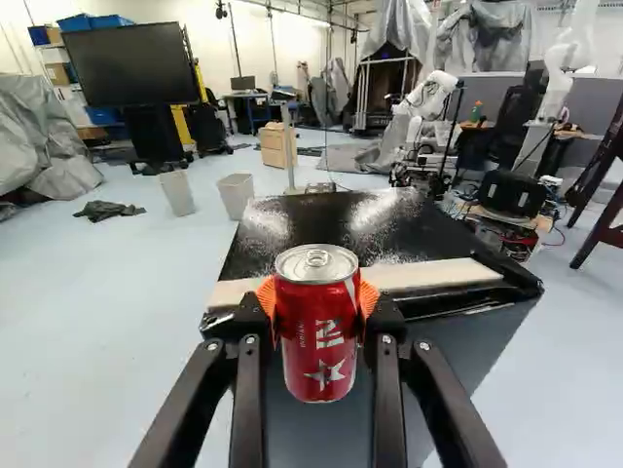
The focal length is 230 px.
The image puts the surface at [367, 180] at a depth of 3.10 metres.
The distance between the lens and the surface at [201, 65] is 5.48 metres.
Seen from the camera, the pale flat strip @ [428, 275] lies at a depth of 0.35 metres.
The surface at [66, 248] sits 1.95 metres from the camera.
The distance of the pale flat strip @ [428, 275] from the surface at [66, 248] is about 2.84 metres.
